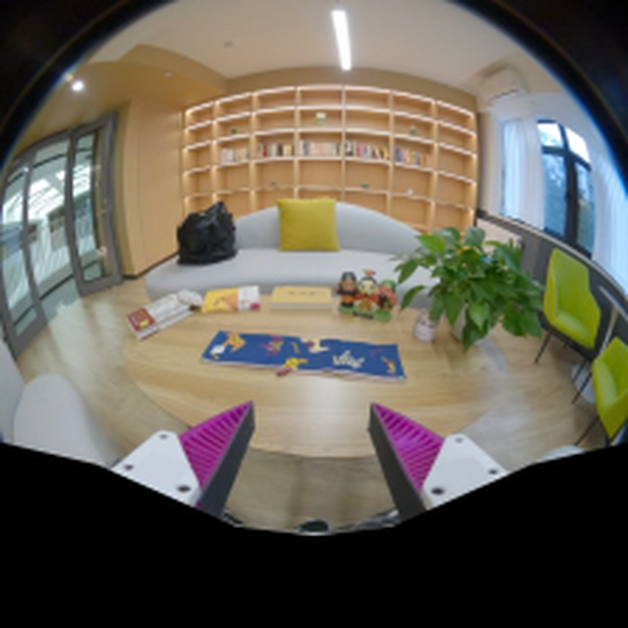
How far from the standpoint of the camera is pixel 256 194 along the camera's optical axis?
2.812 m

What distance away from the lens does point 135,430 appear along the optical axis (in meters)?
0.782

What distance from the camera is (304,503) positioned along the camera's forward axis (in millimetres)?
649

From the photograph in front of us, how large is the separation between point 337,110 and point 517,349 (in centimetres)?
303.7

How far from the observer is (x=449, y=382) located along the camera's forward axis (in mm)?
509

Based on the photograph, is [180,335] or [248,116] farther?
[248,116]

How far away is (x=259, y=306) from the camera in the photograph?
0.791 metres

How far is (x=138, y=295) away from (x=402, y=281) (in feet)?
7.444

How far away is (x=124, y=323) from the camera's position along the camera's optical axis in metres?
1.477

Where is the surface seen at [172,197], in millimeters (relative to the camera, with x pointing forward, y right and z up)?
(2460, -1796, 1461)

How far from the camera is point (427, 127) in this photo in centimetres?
213.8

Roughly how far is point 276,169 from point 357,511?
3327 millimetres

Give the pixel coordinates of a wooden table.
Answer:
[309,402]

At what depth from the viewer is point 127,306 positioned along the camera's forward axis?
1688 millimetres

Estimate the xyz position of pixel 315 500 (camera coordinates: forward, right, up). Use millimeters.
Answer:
(661, 3, -647)

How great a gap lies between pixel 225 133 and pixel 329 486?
3668 millimetres

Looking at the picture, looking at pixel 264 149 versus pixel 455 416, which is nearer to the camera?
pixel 455 416

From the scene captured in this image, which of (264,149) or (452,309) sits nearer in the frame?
(452,309)
